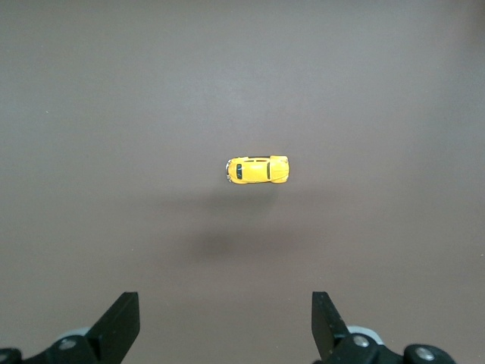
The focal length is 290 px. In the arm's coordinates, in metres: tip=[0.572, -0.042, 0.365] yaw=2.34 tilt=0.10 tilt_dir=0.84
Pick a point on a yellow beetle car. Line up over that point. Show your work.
Yellow beetle car: at (243, 170)
Going straight down, the gripper lands at: (237, 183)
Offset right in the picture: about 0.011 m
Offset up in the picture: about 0.024 m
Picture right, in the arm's axes = (cos(yaw), sin(yaw)) = (cos(2.34), sin(2.34)) = (-0.696, 0.718)
Picture up, in the arm's axes = (-sin(yaw), cos(yaw)) = (-0.718, -0.696)
Move = offset right * picture right + offset up * picture up = 0.011 * (-0.696, 0.718) + 0.024 * (-0.718, -0.696) = (-0.025, -0.009) m
New position = tip + move = (0.572, -0.042) + (-0.025, -0.009) = (0.547, -0.051) m
Distance to move = sqrt((-0.025)^2 + (-0.009)^2) = 0.027 m
Lined up already (within 0.02 m)? 0.027 >= 0.02, so no
